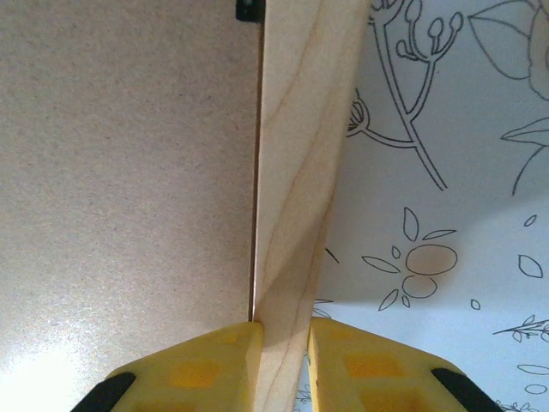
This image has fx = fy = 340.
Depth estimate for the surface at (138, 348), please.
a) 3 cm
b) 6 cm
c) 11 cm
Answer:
c)
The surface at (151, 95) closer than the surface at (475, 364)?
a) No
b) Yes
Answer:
b)
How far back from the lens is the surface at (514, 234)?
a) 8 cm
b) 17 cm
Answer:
a)
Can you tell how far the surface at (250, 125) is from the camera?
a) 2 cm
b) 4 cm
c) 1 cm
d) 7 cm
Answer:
d)
